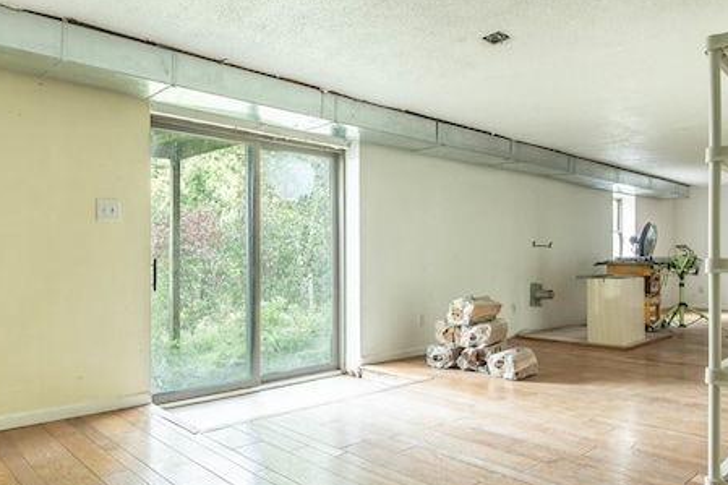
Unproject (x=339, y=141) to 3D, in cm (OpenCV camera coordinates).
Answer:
(-21, -89, 495)

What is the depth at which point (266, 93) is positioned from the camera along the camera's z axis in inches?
149

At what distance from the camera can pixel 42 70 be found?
319 cm

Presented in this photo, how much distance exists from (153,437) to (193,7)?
2245 millimetres

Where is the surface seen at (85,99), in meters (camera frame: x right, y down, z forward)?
(-1.70, -0.87, 3.50)

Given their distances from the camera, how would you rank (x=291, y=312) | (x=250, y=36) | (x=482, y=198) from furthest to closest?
(x=482, y=198), (x=291, y=312), (x=250, y=36)

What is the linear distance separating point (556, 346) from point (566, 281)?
6.23ft

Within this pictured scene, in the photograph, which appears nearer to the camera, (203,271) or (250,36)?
(250,36)

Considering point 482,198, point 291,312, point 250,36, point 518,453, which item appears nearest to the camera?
point 518,453

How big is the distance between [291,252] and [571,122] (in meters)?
2.86

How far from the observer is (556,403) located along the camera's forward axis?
361 centimetres

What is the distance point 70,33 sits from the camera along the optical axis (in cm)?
299

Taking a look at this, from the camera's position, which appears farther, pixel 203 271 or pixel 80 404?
pixel 203 271

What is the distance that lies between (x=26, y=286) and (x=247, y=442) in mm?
1579

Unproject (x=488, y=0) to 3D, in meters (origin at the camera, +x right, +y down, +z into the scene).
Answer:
(0.61, -1.17, 2.66)

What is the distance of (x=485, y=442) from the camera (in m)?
2.87

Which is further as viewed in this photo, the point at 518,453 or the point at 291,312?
the point at 291,312

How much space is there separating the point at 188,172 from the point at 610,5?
300 cm

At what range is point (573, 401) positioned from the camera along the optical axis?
12.0 feet

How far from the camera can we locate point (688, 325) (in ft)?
24.4

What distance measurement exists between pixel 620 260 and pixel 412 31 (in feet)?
16.9

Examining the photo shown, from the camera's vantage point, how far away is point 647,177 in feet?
27.1

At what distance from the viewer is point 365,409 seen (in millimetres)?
3589
